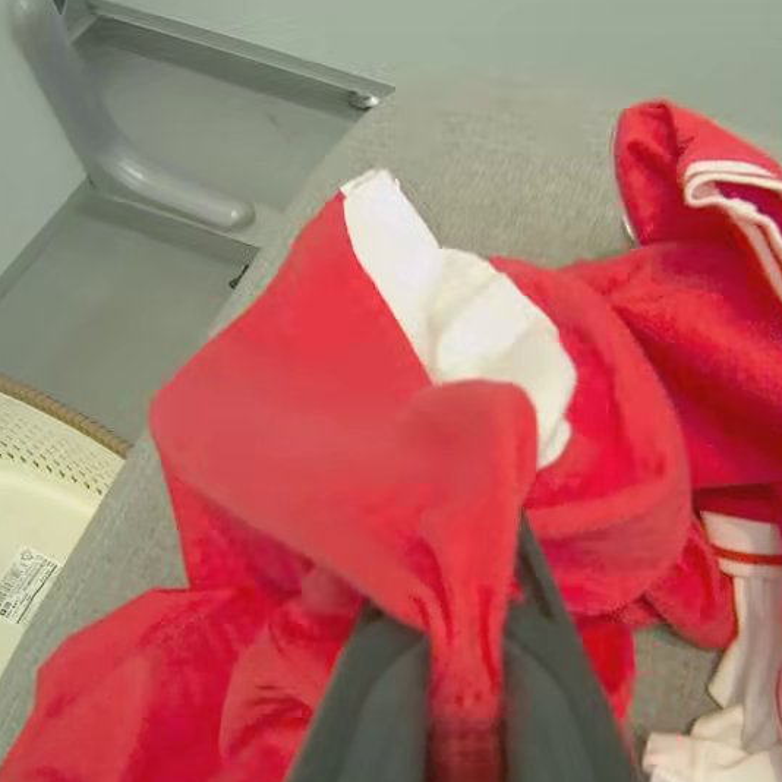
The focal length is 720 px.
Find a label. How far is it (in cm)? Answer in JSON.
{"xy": [28, 573], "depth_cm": 63.4}
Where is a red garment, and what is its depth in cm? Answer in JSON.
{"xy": [776, 397], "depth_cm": 17.7}
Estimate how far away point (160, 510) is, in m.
0.267
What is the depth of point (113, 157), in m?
0.652
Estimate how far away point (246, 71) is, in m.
0.780
